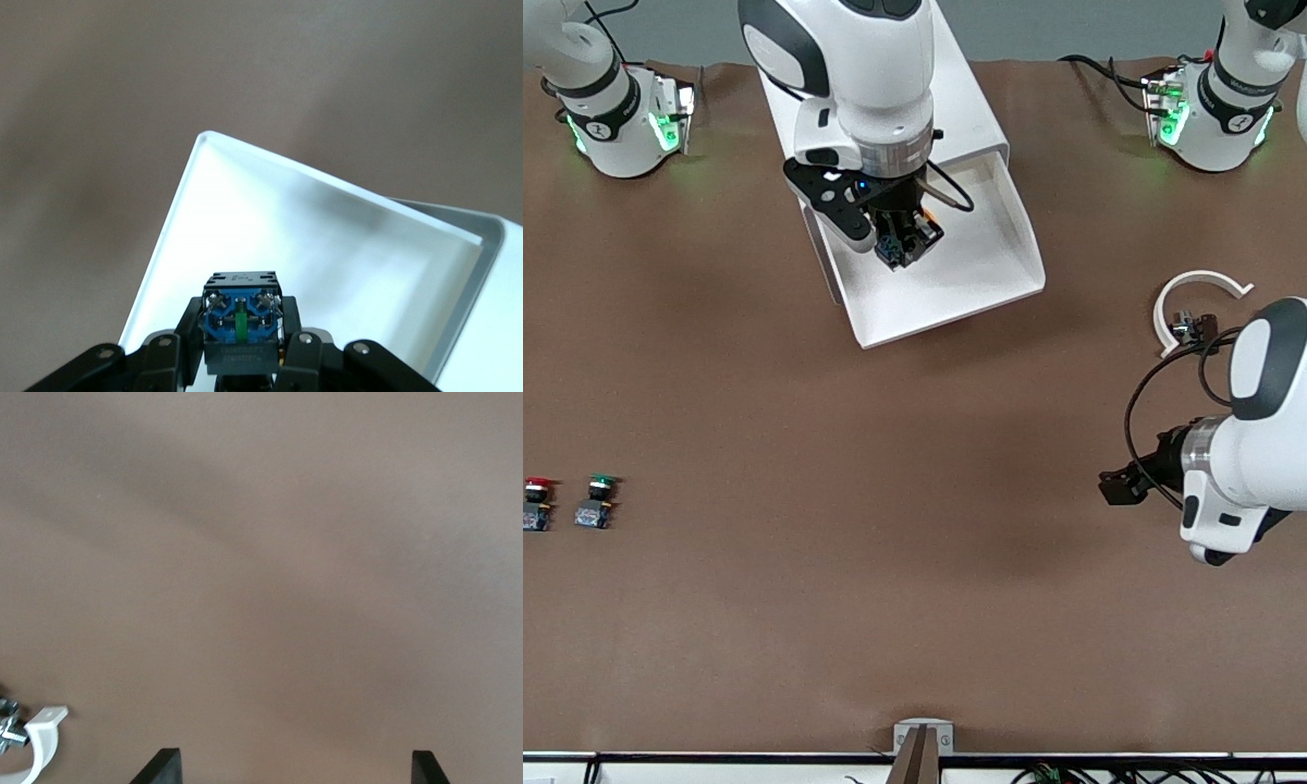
Q: Along the approach direction, how far must the gripper still advance to reach the white curved clamp at pixel (45, 743)?
A: 19.9 centimetres ahead.
Q: Should the end effector go left or right so it's aligned with the white curved clamp at pixel (45, 743)?
A: Left for the white curved clamp at pixel (45, 743).
